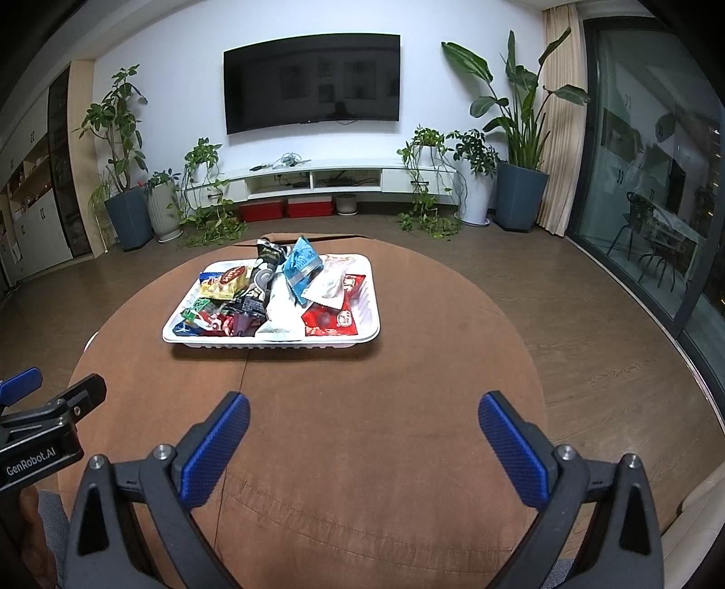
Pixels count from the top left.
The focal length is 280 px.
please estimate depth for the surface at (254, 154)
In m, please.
Approximately 1.84 meters.
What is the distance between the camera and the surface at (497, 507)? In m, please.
Approximately 0.17 meters.
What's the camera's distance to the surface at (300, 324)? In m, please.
Approximately 0.30 meters.
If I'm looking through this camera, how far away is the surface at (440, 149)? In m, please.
Approximately 1.80 meters.
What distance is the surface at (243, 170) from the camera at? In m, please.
Approximately 1.86 meters.
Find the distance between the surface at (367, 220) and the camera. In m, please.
Approximately 2.04 meters.
